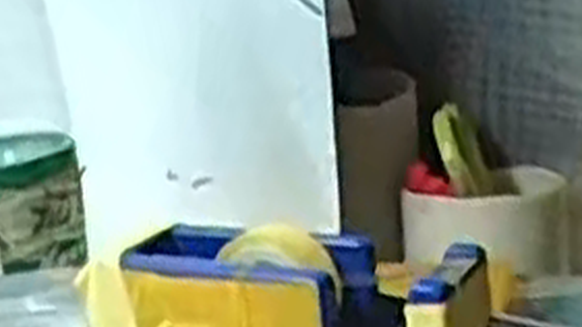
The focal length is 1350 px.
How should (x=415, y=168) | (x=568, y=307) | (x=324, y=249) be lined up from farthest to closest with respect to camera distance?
1. (x=415, y=168)
2. (x=568, y=307)
3. (x=324, y=249)

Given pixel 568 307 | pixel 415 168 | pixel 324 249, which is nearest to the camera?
pixel 324 249

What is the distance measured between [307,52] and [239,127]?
0.059 metres

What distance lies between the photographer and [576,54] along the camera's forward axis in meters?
0.687

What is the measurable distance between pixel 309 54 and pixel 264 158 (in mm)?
60

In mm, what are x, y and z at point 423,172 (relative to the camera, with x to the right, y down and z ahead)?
(67, 5, 678)

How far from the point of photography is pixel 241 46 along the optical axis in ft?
2.176

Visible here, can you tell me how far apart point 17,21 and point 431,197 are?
0.819 ft

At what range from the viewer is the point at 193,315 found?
0.453 m

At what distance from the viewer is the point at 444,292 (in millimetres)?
410

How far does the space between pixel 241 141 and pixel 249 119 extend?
1.3cm

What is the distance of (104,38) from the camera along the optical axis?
27.64 inches

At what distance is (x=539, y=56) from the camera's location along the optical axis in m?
0.705

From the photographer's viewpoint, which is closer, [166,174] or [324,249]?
[324,249]

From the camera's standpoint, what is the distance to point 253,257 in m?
0.456

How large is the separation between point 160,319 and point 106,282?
2.3cm

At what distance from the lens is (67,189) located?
0.485 metres

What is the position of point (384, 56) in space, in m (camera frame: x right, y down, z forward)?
(0.050, -0.057, 0.724)

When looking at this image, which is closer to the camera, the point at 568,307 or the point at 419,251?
the point at 568,307

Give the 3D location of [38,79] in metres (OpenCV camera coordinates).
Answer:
(-0.094, -0.031, 0.508)

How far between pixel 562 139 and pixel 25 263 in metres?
0.341

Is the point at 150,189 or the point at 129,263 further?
the point at 150,189

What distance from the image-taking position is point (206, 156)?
68.7 cm
